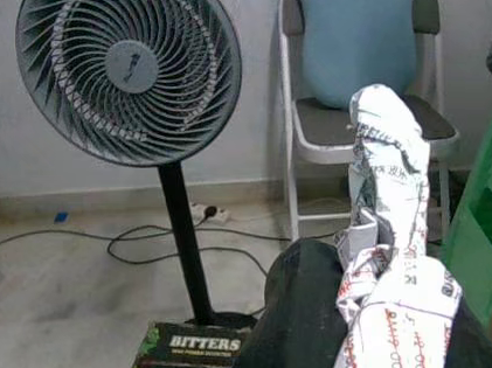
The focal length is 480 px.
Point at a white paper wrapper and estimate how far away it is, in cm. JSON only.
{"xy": [397, 300], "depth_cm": 6.2}
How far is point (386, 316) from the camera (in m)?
0.061
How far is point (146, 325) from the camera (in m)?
1.076
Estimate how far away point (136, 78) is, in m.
0.558
